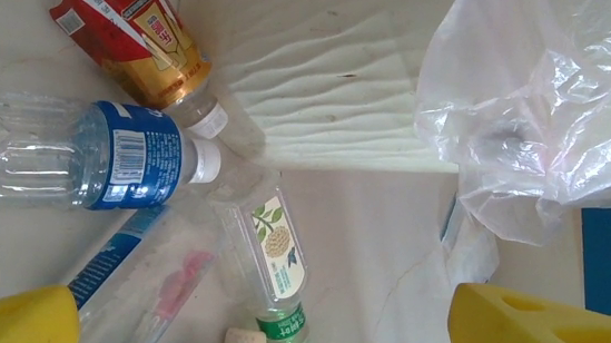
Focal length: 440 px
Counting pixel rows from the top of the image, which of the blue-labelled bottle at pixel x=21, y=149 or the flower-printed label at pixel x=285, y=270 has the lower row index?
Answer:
the blue-labelled bottle
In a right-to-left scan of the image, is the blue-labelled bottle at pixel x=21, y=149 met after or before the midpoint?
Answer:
after
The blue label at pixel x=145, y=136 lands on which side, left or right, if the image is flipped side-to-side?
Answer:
right
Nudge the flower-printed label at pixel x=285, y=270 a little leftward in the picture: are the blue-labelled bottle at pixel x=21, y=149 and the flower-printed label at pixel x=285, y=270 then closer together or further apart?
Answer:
closer together
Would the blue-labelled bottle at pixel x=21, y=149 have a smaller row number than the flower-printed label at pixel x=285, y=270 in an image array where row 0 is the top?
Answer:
yes
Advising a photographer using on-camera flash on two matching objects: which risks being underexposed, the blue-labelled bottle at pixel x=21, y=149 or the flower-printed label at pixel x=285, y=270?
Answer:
the flower-printed label
